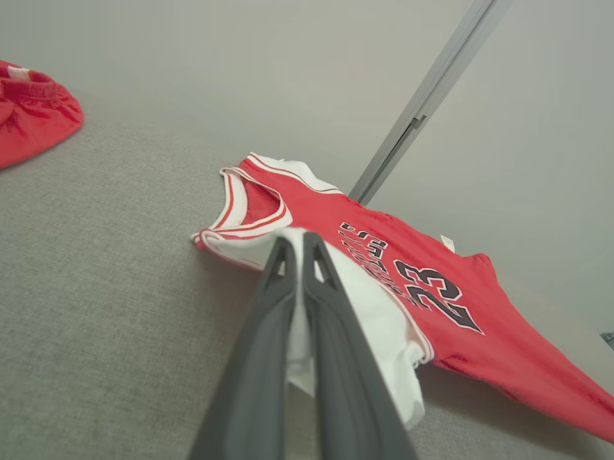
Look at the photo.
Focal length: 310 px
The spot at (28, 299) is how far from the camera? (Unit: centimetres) 17.0cm
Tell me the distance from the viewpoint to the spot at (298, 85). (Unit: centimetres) 65.4cm
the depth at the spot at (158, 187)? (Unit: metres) 0.293m
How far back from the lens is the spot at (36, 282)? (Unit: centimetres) 17.9cm
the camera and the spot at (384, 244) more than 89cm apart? nope
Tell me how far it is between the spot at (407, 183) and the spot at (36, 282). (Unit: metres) 0.747m
